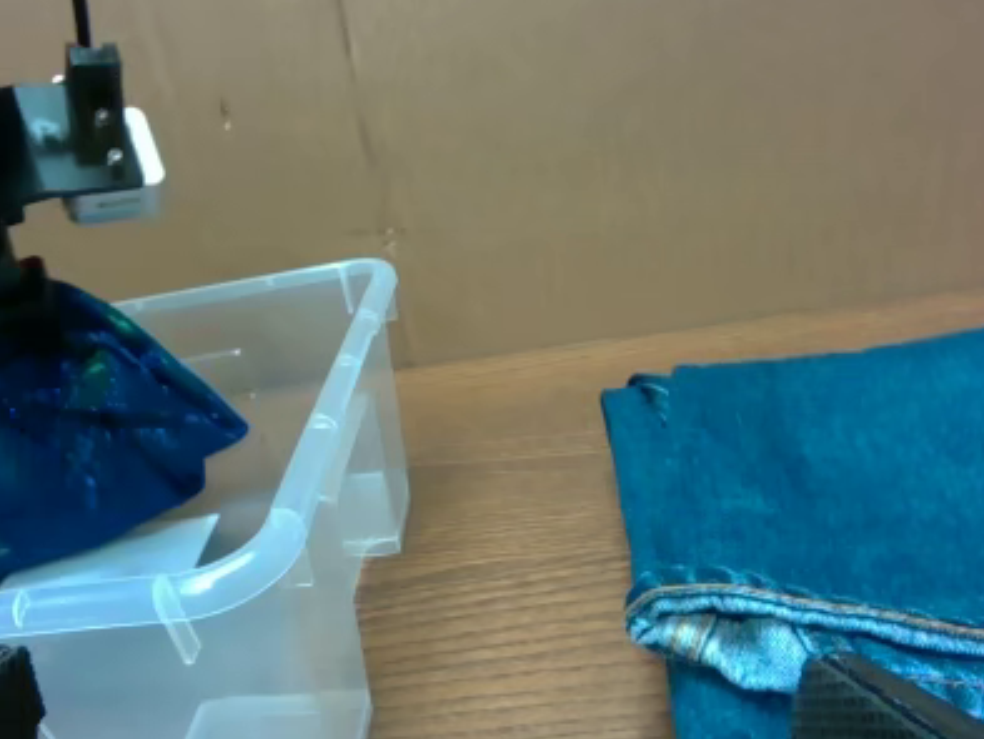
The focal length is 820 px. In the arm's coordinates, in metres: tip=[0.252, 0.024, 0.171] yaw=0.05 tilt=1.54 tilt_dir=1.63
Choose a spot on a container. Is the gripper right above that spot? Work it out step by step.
Container: pixel (201, 665)
Going straight down, the gripper lands: below the image
Error right in the image: about -0.078 m
Error up in the image: about 0.100 m
Image right, in the arm's axes = (cos(yaw), sin(yaw)) = (cos(0.05), sin(0.05)) = (0.999, 0.050)
Image up, in the arm's axes = (-sin(yaw), cos(yaw)) = (-0.050, 0.999)
Move = error right * image right + error up * image up = -0.078 * (0.999, 0.050) + 0.100 * (-0.050, 0.999) = (-0.083, 0.096) m
Target = tip + move = (0.252, 0.024) + (-0.083, 0.096) = (0.169, 0.120) m
Length of the move = sqrt((-0.083)^2 + 0.096^2) = 0.127 m
Lined up (within 0.02 m)? 0.127 >= 0.02, so no
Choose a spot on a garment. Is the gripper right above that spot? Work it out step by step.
Garment: pixel (930, 507)
Going straight down, the gripper lands: below the image
Error right in the image: about 0.174 m
Error up in the image: about 0.191 m
Image right, in the arm's axes = (cos(yaw), sin(yaw)) = (cos(0.05), sin(0.05)) = (0.999, 0.050)
Image up, in the arm's axes = (-sin(yaw), cos(yaw)) = (-0.050, 0.999)
Move = error right * image right + error up * image up = 0.174 * (0.999, 0.050) + 0.191 * (-0.050, 0.999) = (0.164, 0.200) m
Target = tip + move = (0.252, 0.024) + (0.164, 0.200) = (0.416, 0.224) m
Length of the move = sqrt(0.164^2 + 0.200^2) = 0.259 m
Lined up (within 0.02 m)? 0.259 >= 0.02, so no
